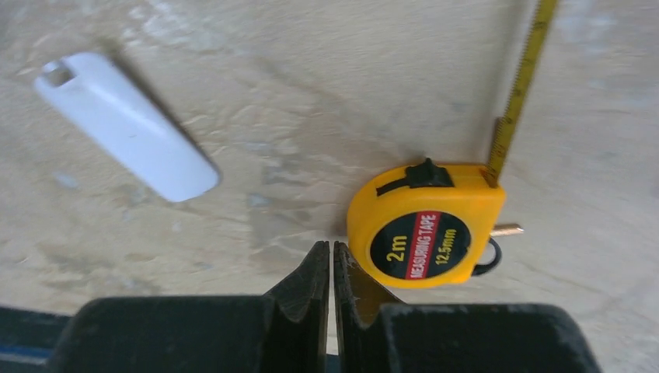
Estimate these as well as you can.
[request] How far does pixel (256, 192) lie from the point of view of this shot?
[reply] 141 millimeters
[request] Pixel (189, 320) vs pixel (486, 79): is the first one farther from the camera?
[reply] no
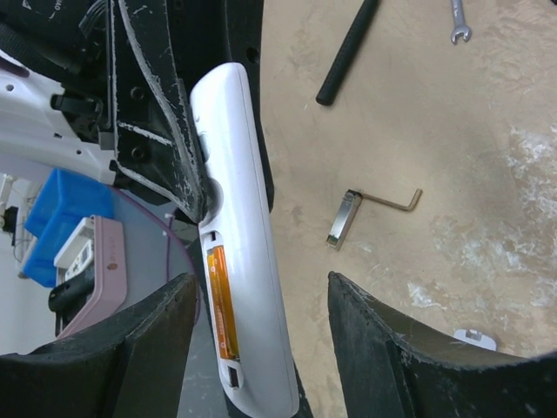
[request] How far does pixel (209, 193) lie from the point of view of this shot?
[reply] 146 millimeters
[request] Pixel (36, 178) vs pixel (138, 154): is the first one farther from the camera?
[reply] yes
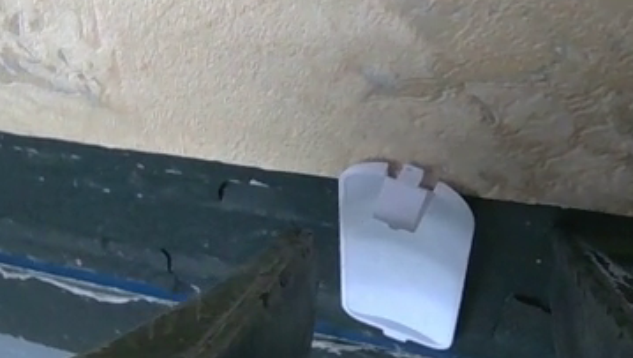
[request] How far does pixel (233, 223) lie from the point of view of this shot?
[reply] 190 millimeters
